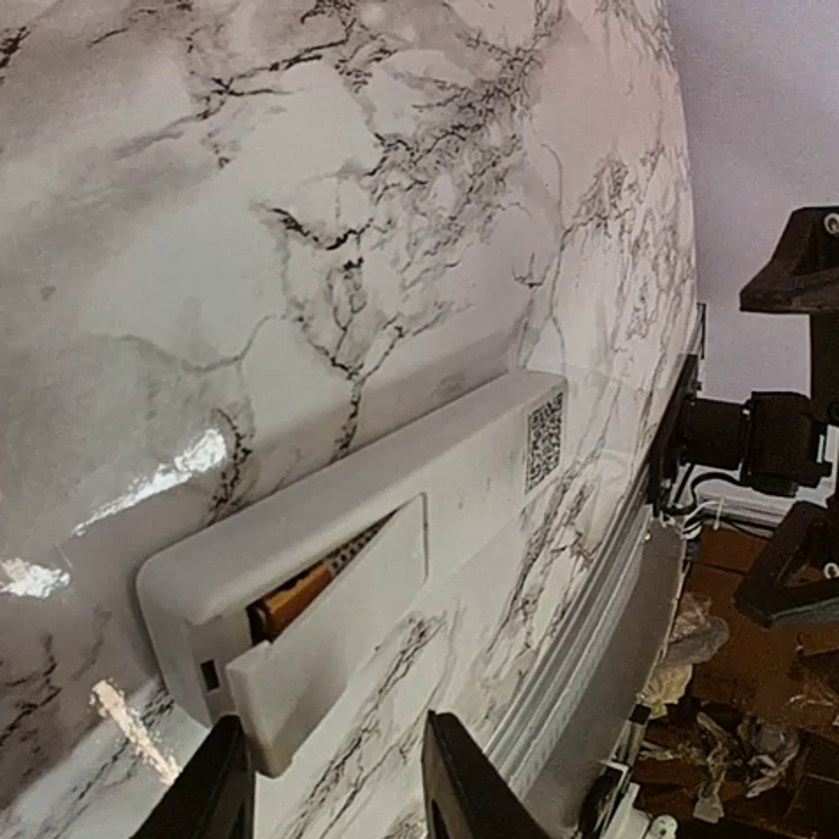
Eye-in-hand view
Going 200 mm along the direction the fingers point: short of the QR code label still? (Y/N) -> N
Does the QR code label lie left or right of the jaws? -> I'd say right.
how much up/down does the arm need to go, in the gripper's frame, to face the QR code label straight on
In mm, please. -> Target offset 19 mm up.
